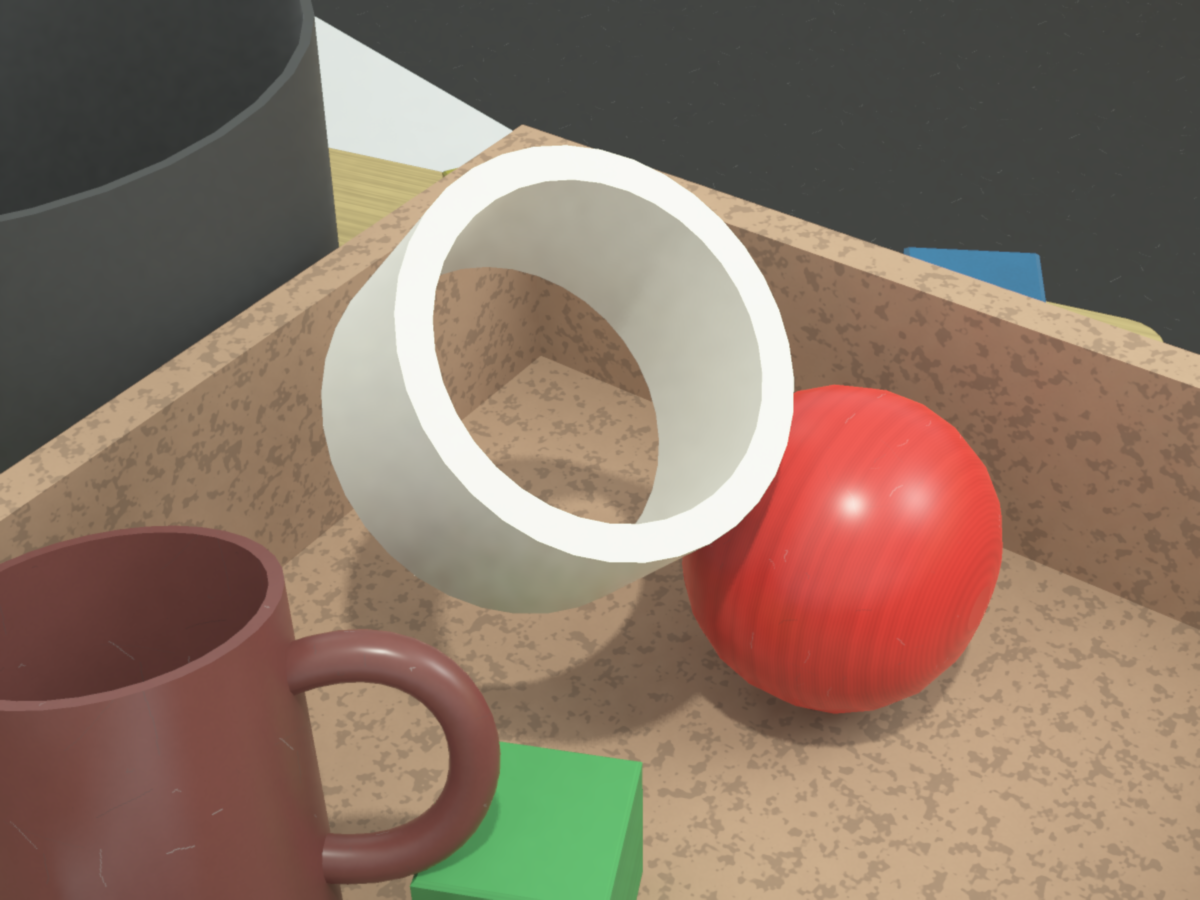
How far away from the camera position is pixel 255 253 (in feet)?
1.47

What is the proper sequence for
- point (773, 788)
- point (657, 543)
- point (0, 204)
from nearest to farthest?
1. point (657, 543)
2. point (773, 788)
3. point (0, 204)

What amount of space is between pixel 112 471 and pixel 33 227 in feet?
0.20

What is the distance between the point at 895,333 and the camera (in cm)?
44.6

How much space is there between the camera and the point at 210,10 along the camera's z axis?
0.54m

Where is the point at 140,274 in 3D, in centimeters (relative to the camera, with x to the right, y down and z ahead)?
(-11.3, -4.3, 42.0)

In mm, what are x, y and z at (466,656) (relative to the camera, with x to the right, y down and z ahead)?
(-34, 53, 437)

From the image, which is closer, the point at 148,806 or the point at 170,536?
the point at 148,806

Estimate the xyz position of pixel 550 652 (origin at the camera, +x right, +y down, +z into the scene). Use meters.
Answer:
(-0.013, 0.052, 0.437)

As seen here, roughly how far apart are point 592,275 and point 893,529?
0.306 feet

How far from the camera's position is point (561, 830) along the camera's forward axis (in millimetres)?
345

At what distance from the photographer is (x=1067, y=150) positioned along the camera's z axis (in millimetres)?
2477

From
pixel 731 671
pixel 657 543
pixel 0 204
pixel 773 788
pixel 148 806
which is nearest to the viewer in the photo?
pixel 148 806

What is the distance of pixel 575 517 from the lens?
33.7 cm

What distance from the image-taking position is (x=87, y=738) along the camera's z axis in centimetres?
28.8

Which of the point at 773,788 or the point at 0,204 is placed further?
the point at 0,204

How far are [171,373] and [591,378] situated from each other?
0.15m

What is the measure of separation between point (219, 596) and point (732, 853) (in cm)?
13.1

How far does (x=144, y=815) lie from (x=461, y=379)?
0.746 ft

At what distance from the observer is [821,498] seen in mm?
372

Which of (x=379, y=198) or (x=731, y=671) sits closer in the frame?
(x=731, y=671)

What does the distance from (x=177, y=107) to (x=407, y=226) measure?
153mm

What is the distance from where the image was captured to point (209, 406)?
16.34 inches
